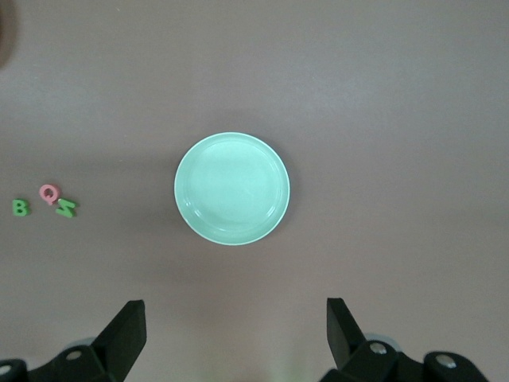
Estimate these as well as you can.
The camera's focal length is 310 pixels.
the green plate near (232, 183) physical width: 7.8 inches
